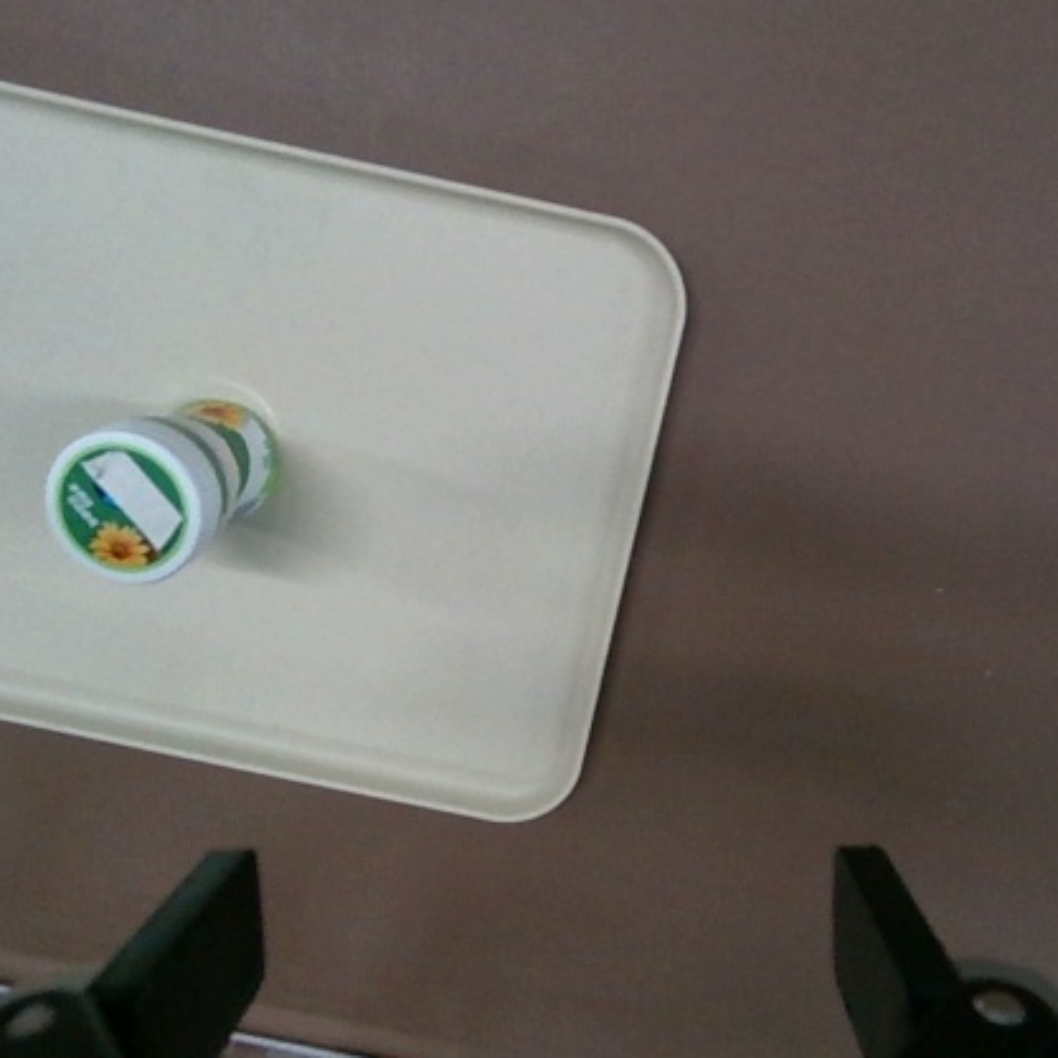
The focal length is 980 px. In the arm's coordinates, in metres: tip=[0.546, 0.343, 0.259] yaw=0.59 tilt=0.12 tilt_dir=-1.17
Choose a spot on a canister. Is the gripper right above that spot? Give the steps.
Canister: pixel (135, 501)
Where the gripper would land: (606, 489)
Error right in the image ≈ -0.157 m
Error up in the image ≈ 0.017 m
Image right, in the arm's axes = (cos(yaw), sin(yaw)) = (cos(0.59), sin(0.59)) = (0.831, 0.556)
Image up, in the arm's axes = (-sin(yaw), cos(yaw)) = (-0.556, 0.831)
Move = error right × image right + error up × image up = -0.157 × (0.831, 0.556) + 0.017 × (-0.556, 0.831) = (-0.140, -0.073) m
Goal = tip + move = (0.546, 0.343) + (-0.140, -0.073) = (0.406, 0.270) m
Distance to move = √((-0.140)² + (-0.073)²) = 0.158 m
Lined up (within 0.02 m)? 0.158 ≥ 0.02, so no
